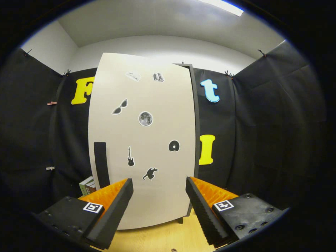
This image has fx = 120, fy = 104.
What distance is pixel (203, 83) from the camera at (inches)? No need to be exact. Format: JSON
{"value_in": 42}
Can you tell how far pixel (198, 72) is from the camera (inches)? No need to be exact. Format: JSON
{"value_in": 42}
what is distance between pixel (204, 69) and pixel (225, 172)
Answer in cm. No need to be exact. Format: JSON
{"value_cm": 127}
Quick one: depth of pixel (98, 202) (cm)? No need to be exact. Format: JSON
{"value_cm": 7}
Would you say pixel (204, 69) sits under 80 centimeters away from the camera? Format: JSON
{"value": false}
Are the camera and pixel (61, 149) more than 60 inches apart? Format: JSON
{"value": false}
